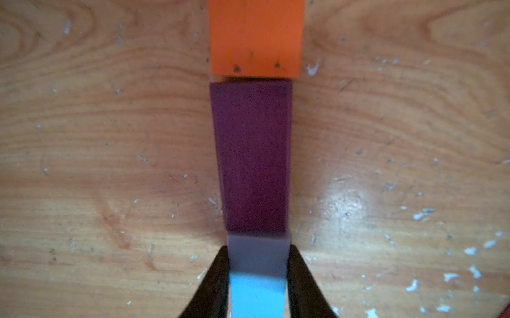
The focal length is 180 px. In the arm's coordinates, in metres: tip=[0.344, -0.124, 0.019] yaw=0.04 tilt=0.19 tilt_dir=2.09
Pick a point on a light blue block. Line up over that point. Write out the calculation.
Light blue block: pixel (256, 291)
Where the gripper would land: (258, 254)
Error right in the image ≈ 0.000 m
Error up in the image ≈ -0.011 m
Image right, in the arm's axes = (cos(yaw), sin(yaw)) = (cos(0.04), sin(0.04)) = (0.999, 0.040)
Image up, in the arm's axes = (-sin(yaw), cos(yaw)) = (-0.040, 0.999)
Move = error right * image right + error up * image up = 0.000 * (0.999, 0.040) + (-0.011) * (-0.040, 0.999) = (0.000, -0.011) m
Goal = tip + move = (0.344, -0.124) + (0.000, -0.011) = (0.344, -0.135) m
Length of the move = sqrt(0.000^2 + (-0.011)^2) = 0.011 m
Lined up already (within 0.02 m)? 0.011 < 0.02, so yes
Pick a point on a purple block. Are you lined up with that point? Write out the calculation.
Purple block: pixel (254, 154)
Where the gripper would land: (258, 254)
Error right in the image ≈ 0.000 m
Error up in the image ≈ 0.057 m
Image right, in the arm's axes = (cos(yaw), sin(yaw)) = (cos(0.04), sin(0.04)) = (0.999, 0.040)
Image up, in the arm's axes = (-sin(yaw), cos(yaw)) = (-0.040, 0.999)
Move = error right * image right + error up * image up = 0.000 * (0.999, 0.040) + 0.057 * (-0.040, 0.999) = (-0.002, 0.057) m
Goal = tip + move = (0.344, -0.124) + (-0.002, 0.057) = (0.342, -0.067) m
Length of the move = sqrt((-0.002)^2 + 0.057^2) = 0.057 m
Lined up (within 0.02 m)? 0.057 >= 0.02, so no
